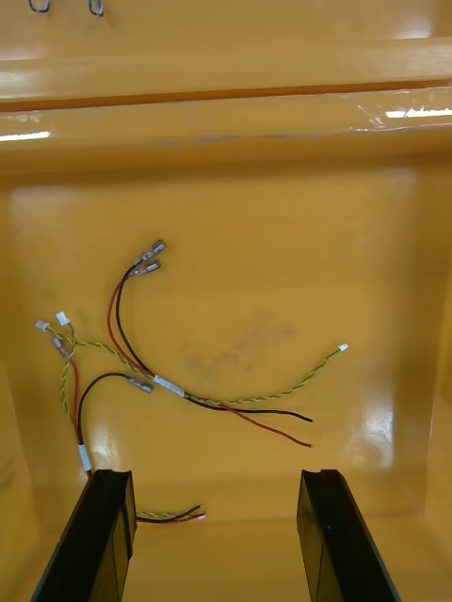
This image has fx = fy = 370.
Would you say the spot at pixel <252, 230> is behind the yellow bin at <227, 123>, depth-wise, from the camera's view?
yes

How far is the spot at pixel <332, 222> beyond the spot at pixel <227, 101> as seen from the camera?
around 7.7 cm

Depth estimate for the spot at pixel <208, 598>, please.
around 24.3 cm

